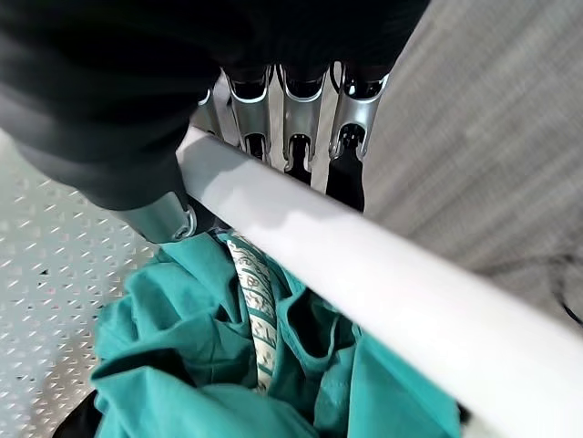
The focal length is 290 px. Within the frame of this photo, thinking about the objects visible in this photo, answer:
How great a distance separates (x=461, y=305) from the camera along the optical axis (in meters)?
0.066

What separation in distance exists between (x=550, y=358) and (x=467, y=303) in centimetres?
1.7

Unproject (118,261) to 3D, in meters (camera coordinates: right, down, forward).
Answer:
(-0.124, 0.023, 0.224)

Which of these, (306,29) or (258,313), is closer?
(306,29)

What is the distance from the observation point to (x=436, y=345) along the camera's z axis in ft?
0.219

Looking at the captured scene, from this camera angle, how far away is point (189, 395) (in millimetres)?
108

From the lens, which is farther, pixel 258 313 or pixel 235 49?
pixel 258 313

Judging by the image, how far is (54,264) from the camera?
0.212 metres

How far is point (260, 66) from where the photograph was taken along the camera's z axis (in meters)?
0.075

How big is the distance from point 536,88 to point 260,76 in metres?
0.819

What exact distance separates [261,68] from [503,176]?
30.22 inches

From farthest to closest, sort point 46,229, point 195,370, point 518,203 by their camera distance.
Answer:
point 518,203, point 46,229, point 195,370

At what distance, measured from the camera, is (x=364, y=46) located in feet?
0.227

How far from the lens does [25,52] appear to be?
3.8cm

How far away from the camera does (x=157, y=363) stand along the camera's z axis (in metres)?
0.123

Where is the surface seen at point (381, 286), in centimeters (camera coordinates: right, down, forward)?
(2.6, 1.4, 7.3)

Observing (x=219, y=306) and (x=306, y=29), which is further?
(x=219, y=306)

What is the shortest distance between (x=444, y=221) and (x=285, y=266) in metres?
0.773

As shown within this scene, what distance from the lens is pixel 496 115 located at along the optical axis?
2.212ft

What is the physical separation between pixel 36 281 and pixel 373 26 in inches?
10.20

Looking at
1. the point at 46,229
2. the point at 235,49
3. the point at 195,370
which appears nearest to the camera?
the point at 235,49

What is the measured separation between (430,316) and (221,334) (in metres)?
0.090

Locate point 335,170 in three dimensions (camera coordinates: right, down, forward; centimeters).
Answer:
(2.3, -2.5, 11.5)
